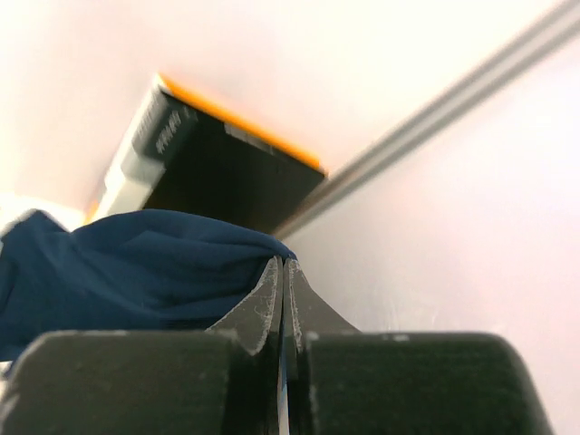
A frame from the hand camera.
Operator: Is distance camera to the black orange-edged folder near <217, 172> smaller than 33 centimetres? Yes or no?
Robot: No
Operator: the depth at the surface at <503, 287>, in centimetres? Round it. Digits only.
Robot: 32
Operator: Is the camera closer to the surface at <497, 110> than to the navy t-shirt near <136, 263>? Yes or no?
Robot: No
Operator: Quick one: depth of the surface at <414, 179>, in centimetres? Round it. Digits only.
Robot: 44
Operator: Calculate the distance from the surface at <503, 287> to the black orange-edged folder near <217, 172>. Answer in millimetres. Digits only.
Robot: 337
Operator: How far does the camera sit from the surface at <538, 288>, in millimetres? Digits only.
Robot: 302
